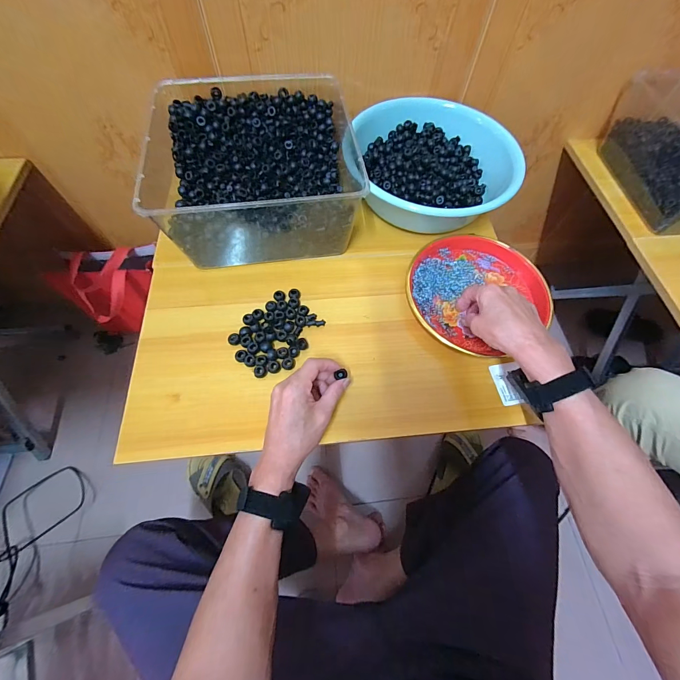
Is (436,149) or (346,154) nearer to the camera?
(346,154)

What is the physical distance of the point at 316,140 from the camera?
1.782ft

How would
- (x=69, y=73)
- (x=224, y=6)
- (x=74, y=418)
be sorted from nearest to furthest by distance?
(x=224, y=6)
(x=69, y=73)
(x=74, y=418)

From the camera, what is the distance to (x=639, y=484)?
298mm

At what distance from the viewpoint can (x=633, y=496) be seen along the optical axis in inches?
11.71

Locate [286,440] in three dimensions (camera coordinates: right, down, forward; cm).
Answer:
(-5.9, 11.0, 37.1)

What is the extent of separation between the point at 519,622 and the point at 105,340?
3.588 ft

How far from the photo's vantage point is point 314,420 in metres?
0.384

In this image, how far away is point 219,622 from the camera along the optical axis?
0.288 m

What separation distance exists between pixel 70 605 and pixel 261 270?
765mm

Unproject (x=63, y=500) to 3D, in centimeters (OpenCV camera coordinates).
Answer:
(-61.7, 35.5, 76.0)

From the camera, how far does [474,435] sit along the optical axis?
883 millimetres

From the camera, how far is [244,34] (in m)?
0.465

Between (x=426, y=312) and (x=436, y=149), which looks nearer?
(x=426, y=312)

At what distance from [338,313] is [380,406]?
0.155 m

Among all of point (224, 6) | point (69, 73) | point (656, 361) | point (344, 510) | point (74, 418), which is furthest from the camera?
point (656, 361)

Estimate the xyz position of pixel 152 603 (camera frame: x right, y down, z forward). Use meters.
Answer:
(-0.257, 0.362, 0.476)

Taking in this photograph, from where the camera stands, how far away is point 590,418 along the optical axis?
33.2cm

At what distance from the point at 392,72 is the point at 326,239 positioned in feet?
1.063

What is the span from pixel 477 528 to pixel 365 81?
781 mm

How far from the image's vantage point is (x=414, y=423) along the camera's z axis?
45.4 centimetres

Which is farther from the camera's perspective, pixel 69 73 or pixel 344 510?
pixel 344 510

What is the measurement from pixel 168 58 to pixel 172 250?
0.286m
